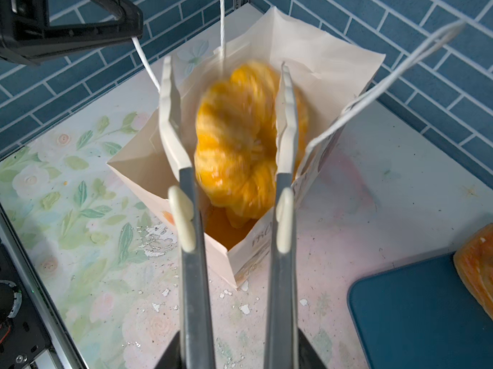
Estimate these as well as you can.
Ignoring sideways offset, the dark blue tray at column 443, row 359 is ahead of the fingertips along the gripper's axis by 15.8 centimetres.
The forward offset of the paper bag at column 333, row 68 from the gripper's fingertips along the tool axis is 19.0 centimetres.
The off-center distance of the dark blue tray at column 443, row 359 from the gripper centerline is 31.1 centimetres to the right.
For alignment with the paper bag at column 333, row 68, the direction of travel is right.
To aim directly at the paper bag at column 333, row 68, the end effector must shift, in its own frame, up.
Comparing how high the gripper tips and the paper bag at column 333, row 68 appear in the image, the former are lower.
